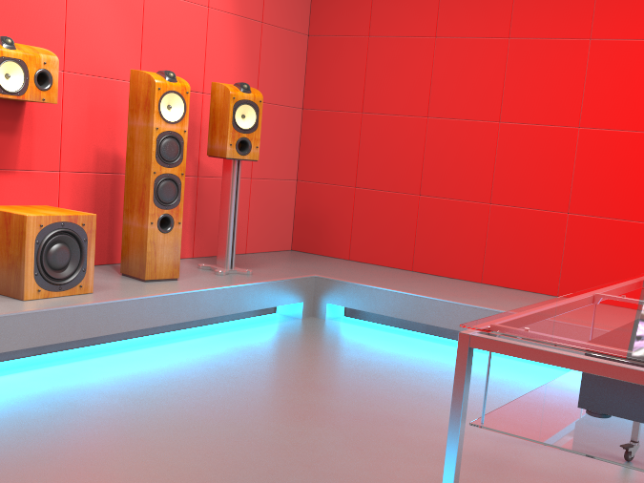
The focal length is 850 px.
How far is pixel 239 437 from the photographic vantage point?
113 inches

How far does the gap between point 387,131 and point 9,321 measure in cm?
297

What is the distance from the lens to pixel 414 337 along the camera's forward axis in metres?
4.69

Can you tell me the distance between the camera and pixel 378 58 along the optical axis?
18.4ft

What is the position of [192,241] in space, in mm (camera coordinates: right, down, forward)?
(-794, 5, 5265)

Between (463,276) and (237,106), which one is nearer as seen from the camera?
(237,106)

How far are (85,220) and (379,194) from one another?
7.68 ft

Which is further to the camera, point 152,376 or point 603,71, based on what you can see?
point 603,71

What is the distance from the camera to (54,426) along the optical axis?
2.86 m

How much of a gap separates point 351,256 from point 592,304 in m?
3.85

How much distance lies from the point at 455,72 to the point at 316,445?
123 inches

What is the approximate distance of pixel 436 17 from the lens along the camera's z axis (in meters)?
5.37

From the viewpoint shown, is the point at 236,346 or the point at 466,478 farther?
the point at 236,346

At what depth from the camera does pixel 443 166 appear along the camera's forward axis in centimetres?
538

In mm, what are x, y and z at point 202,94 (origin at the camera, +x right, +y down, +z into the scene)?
(-712, -877, 5183)

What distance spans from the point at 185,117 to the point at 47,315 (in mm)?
1313

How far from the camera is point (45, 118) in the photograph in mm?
4312

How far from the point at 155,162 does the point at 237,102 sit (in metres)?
0.65

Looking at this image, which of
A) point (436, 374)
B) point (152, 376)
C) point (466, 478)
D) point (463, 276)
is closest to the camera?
point (466, 478)

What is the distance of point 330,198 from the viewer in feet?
19.3

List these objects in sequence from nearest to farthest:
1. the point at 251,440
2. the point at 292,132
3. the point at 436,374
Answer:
the point at 251,440, the point at 436,374, the point at 292,132

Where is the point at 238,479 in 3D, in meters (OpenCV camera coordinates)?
(-0.25, 0.71, 2.51)

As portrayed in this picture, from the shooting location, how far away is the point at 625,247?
15.5 ft
